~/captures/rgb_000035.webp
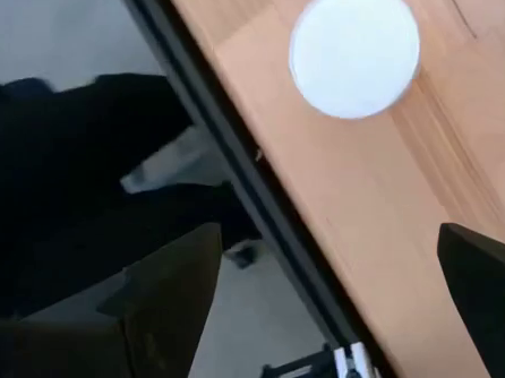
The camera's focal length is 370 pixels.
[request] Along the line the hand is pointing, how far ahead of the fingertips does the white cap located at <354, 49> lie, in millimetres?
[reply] 36 mm
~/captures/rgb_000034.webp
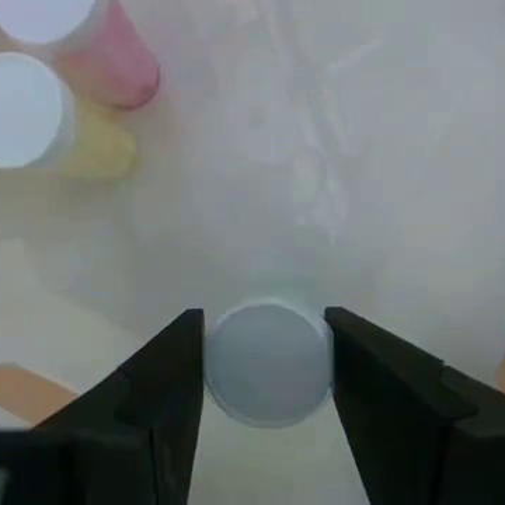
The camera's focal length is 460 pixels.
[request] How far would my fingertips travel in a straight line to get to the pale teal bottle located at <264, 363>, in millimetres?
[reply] 18 mm
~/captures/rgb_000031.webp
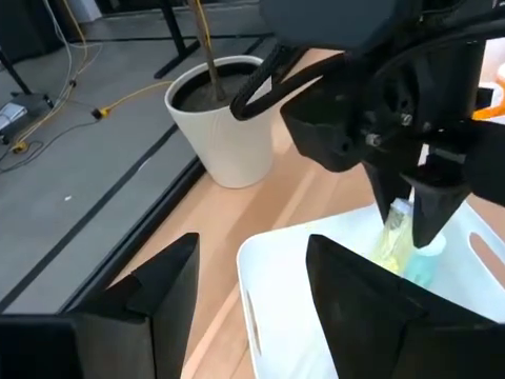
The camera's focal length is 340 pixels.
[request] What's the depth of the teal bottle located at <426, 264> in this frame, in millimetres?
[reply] 292 mm
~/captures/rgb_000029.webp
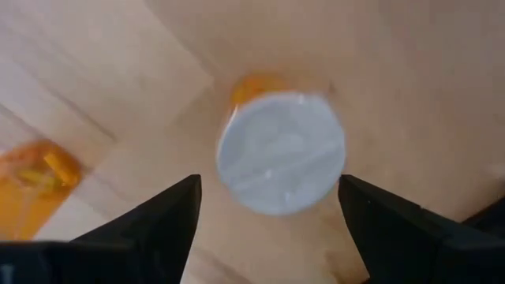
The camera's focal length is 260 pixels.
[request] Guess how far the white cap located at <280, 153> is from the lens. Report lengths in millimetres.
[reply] 89 mm
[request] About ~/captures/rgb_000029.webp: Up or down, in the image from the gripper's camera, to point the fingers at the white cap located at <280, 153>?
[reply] Up
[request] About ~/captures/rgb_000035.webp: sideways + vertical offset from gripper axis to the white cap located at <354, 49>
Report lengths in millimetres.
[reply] Right by 7 mm / up by 52 mm
